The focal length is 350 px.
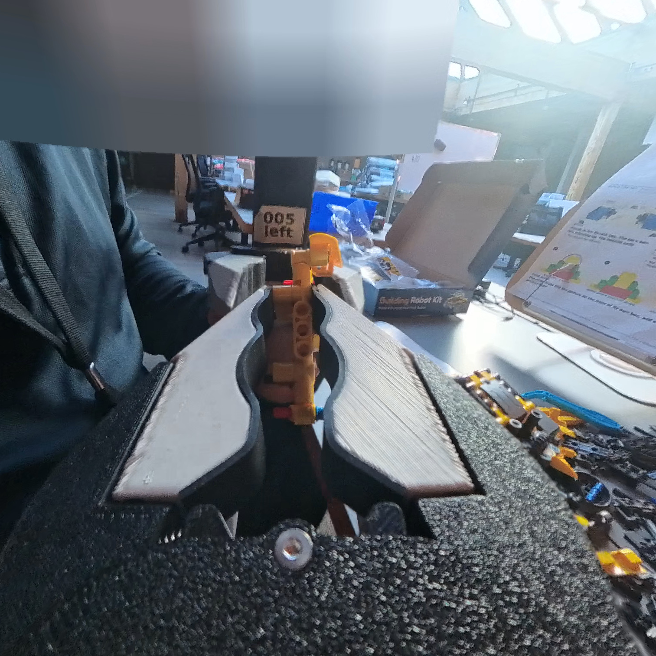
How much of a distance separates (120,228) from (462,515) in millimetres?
392

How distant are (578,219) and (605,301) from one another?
176 millimetres

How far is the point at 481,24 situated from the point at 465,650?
672.5 centimetres

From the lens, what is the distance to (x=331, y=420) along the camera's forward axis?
79 mm

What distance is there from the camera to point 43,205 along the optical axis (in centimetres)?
19.3

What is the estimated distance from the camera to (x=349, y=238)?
88.6 centimetres

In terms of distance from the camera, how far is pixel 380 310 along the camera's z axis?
25.86 inches

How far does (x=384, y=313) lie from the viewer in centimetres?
66.4

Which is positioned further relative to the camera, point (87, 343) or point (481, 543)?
point (87, 343)

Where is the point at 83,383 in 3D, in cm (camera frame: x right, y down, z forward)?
(-15.3, 3.4, 20.3)

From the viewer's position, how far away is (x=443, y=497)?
66mm

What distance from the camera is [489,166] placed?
0.781 m

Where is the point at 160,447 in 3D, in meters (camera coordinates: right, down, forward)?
(-0.034, 0.024, 0.068)

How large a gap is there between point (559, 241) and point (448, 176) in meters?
0.361

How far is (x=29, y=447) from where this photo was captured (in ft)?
0.519

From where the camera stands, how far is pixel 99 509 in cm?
5.7

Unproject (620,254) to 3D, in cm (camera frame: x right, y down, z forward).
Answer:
(44.0, -11.3, 57.9)

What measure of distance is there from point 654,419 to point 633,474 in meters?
0.191

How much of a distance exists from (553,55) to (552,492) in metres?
7.203

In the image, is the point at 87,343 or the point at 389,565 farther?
the point at 87,343

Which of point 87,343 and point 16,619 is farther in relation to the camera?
point 87,343
